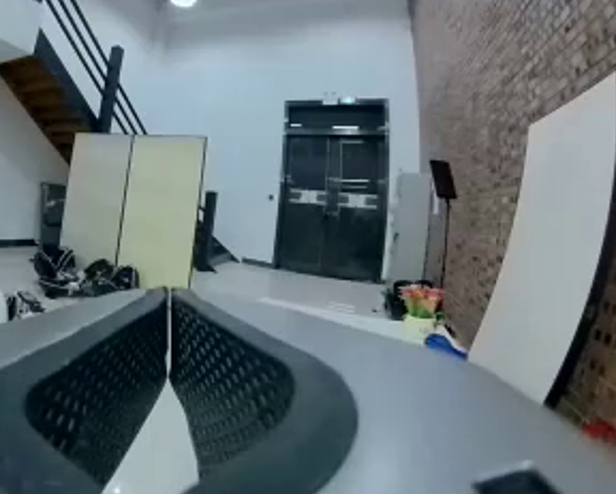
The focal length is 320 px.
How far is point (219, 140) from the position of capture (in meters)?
6.157

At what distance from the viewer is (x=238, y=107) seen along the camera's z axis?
19.877 ft

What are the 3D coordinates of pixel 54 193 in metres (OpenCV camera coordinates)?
(-3.868, -0.610, 3.981)

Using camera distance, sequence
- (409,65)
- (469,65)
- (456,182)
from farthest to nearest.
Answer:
(409,65)
(456,182)
(469,65)

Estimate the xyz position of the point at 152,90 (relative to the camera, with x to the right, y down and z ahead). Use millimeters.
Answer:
(-3238, -3338, 5898)

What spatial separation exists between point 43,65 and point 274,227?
4820mm

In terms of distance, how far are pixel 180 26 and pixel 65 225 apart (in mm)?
5635

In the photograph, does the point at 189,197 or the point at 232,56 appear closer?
the point at 189,197

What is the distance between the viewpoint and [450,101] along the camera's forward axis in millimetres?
3819

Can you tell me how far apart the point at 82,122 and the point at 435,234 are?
5.118 metres

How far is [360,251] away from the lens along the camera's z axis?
628.2 cm

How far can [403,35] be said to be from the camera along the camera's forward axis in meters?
5.623

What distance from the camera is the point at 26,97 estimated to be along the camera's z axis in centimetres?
297.8

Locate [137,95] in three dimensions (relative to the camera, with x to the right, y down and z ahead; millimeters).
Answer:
(-3324, -3004, 5402)

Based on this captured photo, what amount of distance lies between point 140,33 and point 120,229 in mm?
4890

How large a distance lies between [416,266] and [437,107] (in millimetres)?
2239

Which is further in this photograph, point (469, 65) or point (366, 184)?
point (366, 184)

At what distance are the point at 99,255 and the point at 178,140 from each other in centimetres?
162.3

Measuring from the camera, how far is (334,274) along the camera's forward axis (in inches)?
251.06

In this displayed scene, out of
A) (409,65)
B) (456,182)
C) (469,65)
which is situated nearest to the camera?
(469,65)

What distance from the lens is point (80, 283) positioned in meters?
2.811

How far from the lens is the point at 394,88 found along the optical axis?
19.059ft
